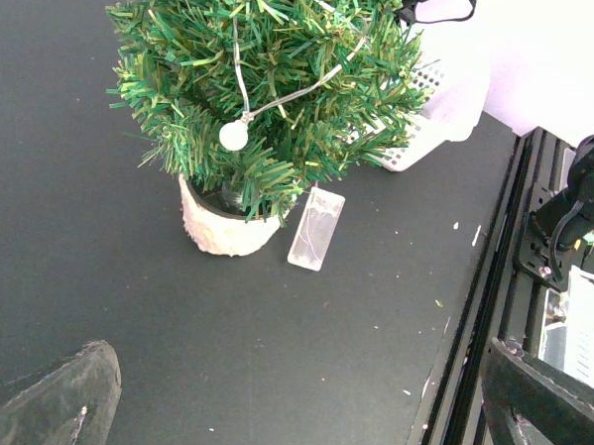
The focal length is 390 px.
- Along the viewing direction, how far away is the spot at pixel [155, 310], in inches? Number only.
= 12.5
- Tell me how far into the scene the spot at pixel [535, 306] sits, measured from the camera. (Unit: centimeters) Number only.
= 45.2
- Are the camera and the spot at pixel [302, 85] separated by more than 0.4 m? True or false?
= false
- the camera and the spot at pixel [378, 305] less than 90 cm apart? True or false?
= true
